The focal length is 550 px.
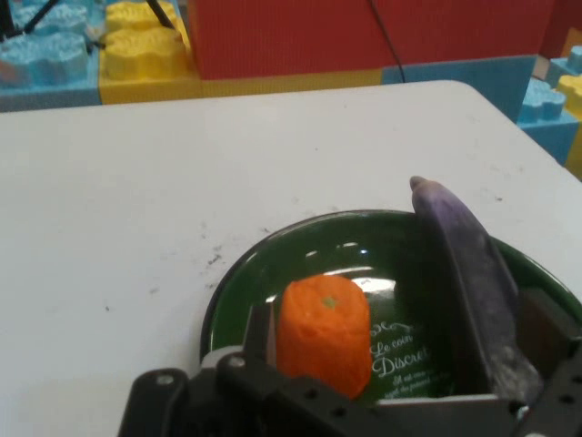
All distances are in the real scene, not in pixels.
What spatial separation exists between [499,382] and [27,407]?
0.251 metres

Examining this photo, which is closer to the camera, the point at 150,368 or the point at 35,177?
the point at 150,368

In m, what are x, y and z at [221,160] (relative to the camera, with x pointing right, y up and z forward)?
(-0.065, 0.053, 0.506)

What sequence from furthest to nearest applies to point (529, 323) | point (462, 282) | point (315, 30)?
point (315, 30) > point (462, 282) > point (529, 323)

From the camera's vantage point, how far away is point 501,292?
317 millimetres

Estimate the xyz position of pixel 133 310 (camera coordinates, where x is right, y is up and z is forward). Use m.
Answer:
(-0.103, -0.060, 0.358)

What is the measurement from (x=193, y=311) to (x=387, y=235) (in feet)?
0.475

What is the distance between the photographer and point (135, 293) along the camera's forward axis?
37.0cm

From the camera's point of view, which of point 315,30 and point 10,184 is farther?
point 315,30

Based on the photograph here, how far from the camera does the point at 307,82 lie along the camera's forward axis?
0.920 meters

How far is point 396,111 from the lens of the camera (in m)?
0.598

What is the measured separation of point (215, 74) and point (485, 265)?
25.44 inches

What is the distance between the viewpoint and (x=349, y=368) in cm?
29.1

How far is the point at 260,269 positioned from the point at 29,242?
0.179 meters

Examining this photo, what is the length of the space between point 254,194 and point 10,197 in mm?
196

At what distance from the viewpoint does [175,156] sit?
20.02 inches

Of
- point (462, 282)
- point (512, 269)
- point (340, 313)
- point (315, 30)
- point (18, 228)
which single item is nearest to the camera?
point (340, 313)

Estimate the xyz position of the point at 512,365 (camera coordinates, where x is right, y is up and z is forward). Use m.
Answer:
(0.115, -0.077, 0.289)

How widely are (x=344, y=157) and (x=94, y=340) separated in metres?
0.281

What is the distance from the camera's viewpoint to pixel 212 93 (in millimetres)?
894

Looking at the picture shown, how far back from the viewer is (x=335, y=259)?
387 mm

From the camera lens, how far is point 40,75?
0.845 metres

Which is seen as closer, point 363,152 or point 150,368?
point 150,368
